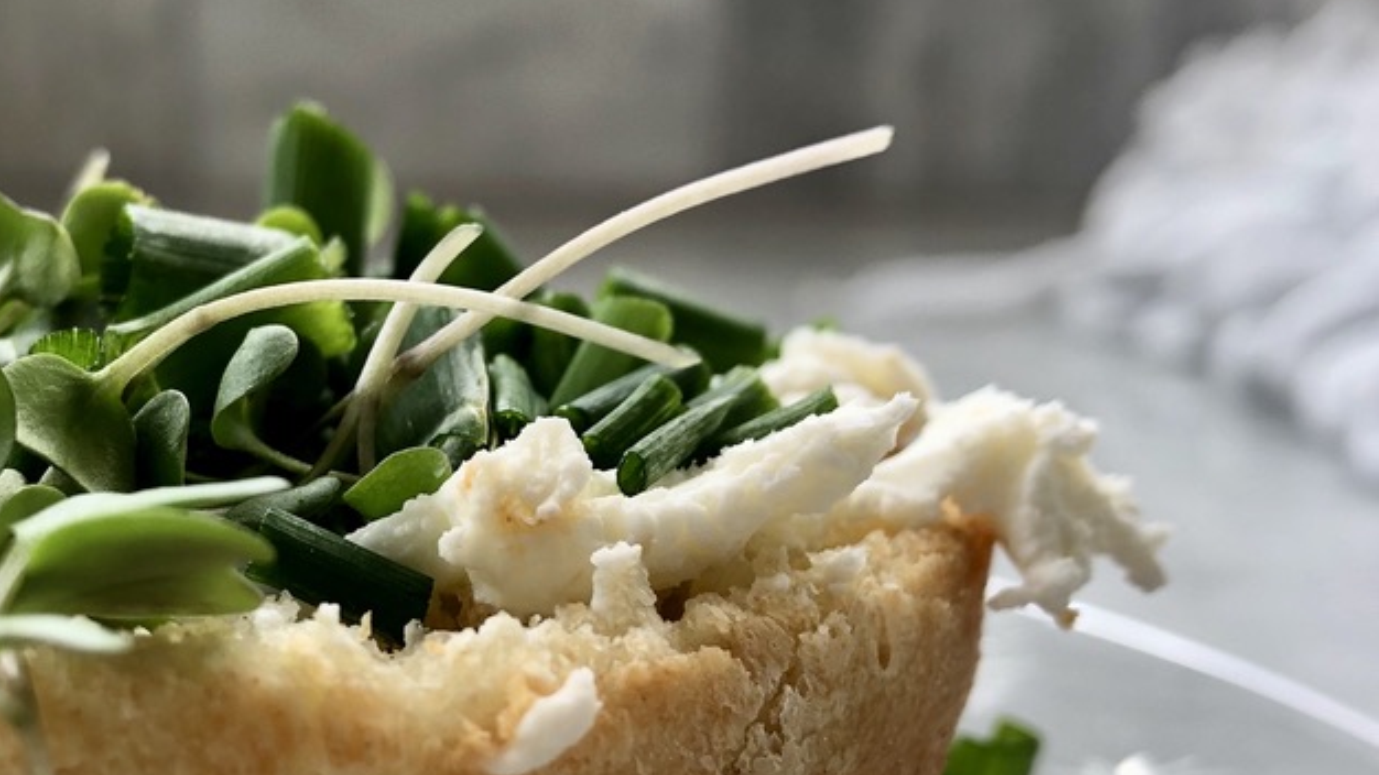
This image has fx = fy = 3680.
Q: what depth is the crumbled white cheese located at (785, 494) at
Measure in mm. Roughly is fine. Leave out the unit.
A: 159
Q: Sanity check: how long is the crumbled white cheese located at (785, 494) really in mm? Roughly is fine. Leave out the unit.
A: 33
